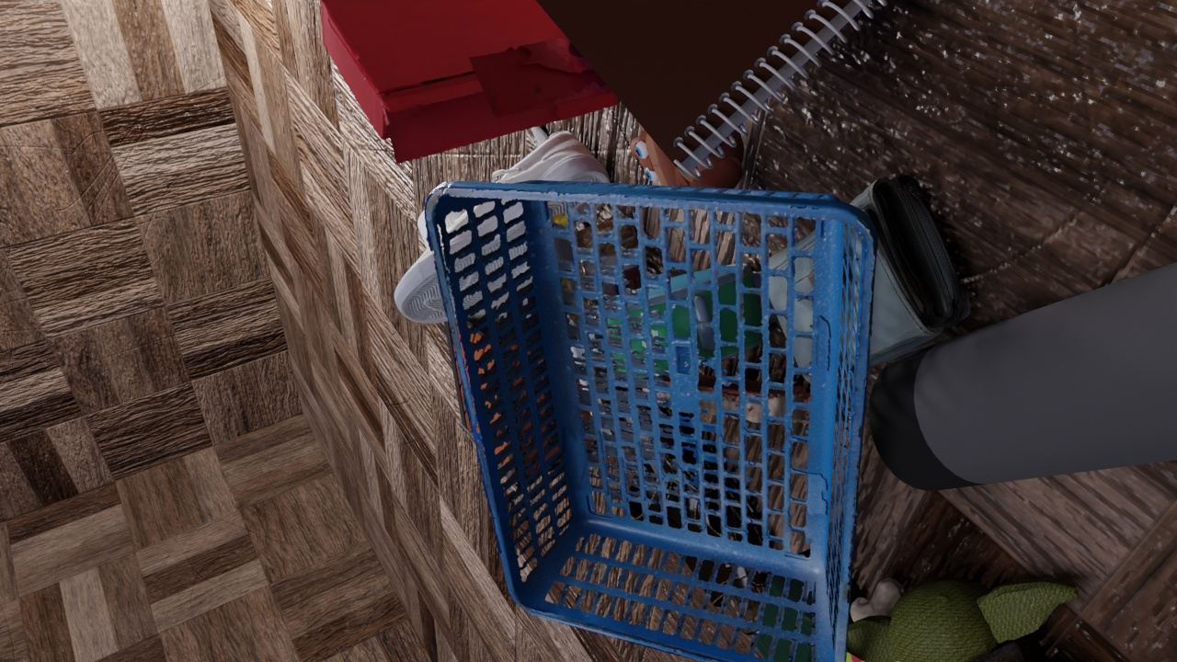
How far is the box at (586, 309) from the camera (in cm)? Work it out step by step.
Edges: (563, 205), (598, 459)
Real span across the line of sight ≈ 23.5 cm
Apparent span = √((598 − 563)² + (459 − 205)²) = 256 px
Focal length ≈ 840 px
Distance = focal length × real span ÷ apparent span = 840 × 23.5 ÷ 256 = 77.1 cm
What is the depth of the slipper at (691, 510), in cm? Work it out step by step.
Edges: (738, 385), (746, 615)
Real span across the line of sight ≈ 21.7 cm
Apparent span = √((746 − 738)² + (615 − 385)²) = 230 px
Distance = focal length × real span ÷ apparent span = 840 × 21.7 ÷ 230 = 79.3 cm
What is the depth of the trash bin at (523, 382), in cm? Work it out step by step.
Edges: (529, 269), (529, 492)
Real span across the line of sight ≈ 24.3 cm
Apparent span = 492 − 269 = 223 px
Distance = focal length × real span ÷ apparent span = 840 × 24.3 ÷ 223 = 91.5 cm
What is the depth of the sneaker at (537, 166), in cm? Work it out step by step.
Edges: (394, 303), (581, 142)
Real span across the line of sight ≈ 24.1 cm
Apparent span = √((581 − 394)² + (303 − 142)²) = 247 px
Distance = focal length × real span ÷ apparent span = 840 × 24.1 ÷ 247 = 82.0 cm
